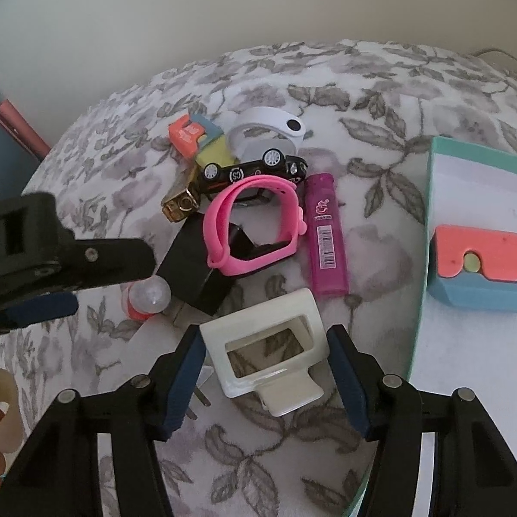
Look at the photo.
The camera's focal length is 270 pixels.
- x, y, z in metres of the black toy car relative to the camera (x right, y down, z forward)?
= -0.032, -0.053, 0.165
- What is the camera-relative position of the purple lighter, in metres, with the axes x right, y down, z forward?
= 0.034, -0.017, 0.145
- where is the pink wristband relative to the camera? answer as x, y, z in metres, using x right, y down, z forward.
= -0.022, -0.018, 0.122
